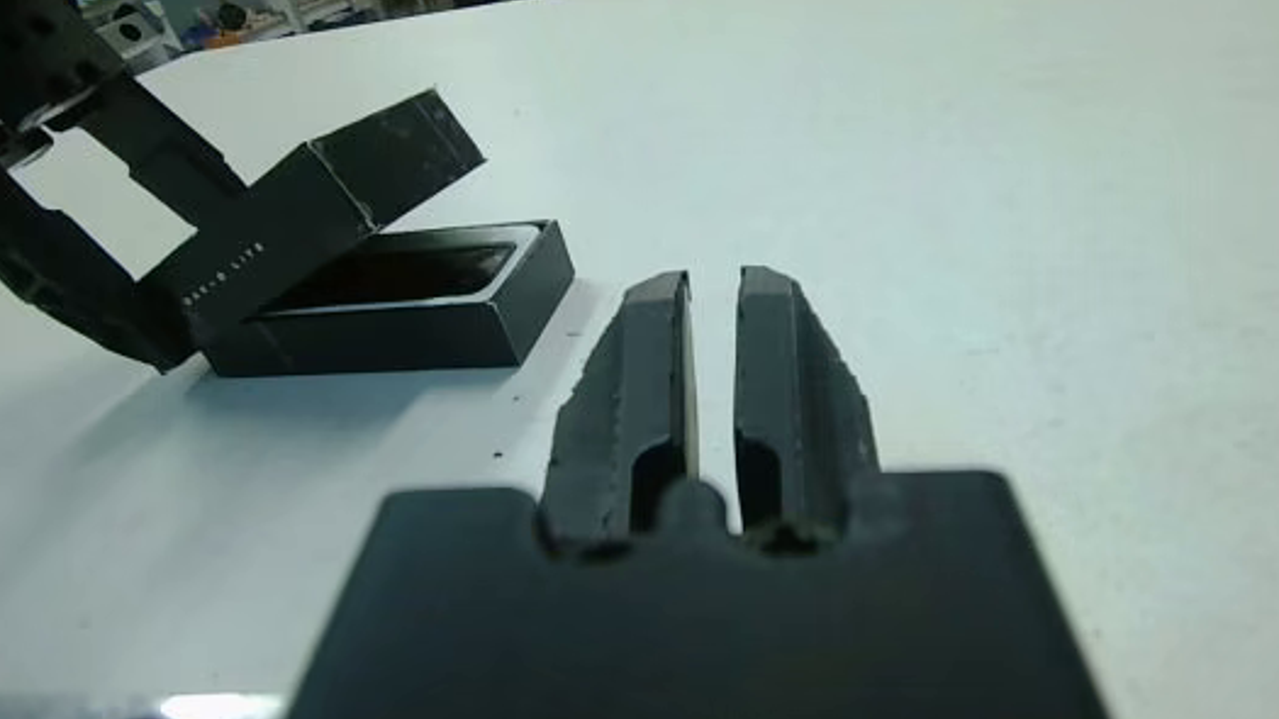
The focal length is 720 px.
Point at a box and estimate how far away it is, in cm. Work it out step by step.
Position in the image: (429, 301)
Edges: (254, 316), (567, 290)
Span in the image = √((567 − 254)² + (316 − 290)²) = 314 px
Physical span ≈ 9.6 cm
Depth = focal length × physical span / span in the image = 720 × 9.6 / 314 = 22.0 cm
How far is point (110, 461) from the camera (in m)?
0.218
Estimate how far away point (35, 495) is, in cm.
21.2
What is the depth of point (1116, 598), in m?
0.129
